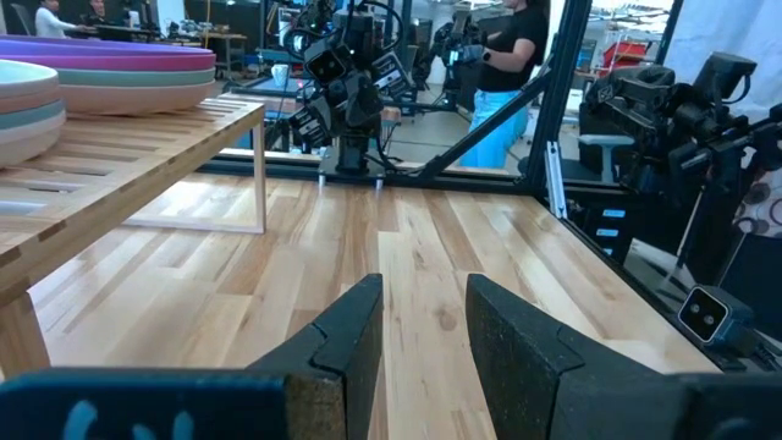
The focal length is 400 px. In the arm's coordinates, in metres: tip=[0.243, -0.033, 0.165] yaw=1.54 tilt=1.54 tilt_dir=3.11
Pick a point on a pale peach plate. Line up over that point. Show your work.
Pale peach plate: pixel (91, 99)
Spot straight below the gripper: below the picture
Error right in the picture: about -0.247 m
Error up in the picture: about 0.223 m
Picture right, in the arm's axes = (cos(yaw), sin(yaw)) = (cos(1.54), sin(1.54)) = (0.031, 1.000)
Picture up, in the arm's axes = (-sin(yaw), cos(yaw)) = (-1.000, 0.031)
Move = error right * picture right + error up * picture up = -0.247 * (0.031, 1.000) + 0.223 * (-1.000, 0.031) = (-0.231, -0.240) m
Target = tip + move = (0.243, -0.033) + (-0.231, -0.240) = (0.012, -0.273) m
Length of the move = sqrt((-0.231)^2 + (-0.240)^2) = 0.333 m
Lined up already (within 0.02 m)? 0.333 >= 0.02, so no
